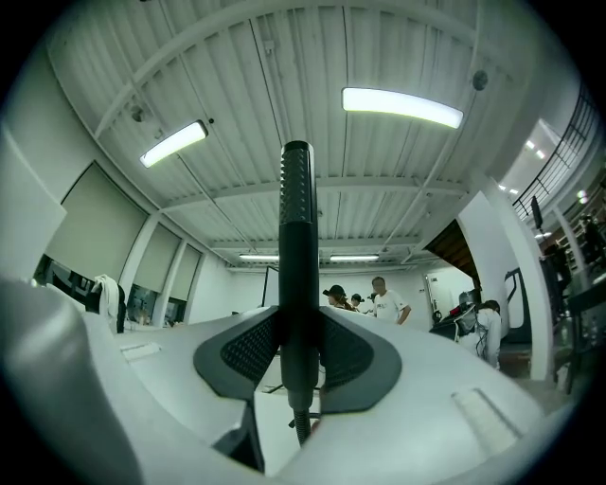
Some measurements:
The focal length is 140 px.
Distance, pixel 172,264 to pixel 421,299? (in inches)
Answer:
266.6 inches.
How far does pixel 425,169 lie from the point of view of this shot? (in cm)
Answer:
148.0 centimetres.
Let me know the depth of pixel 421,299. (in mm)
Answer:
3409 millimetres.
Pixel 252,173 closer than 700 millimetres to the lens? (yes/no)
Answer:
No.
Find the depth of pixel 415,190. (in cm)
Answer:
159.6 centimetres.
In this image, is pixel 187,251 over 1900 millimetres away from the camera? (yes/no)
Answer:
Yes.
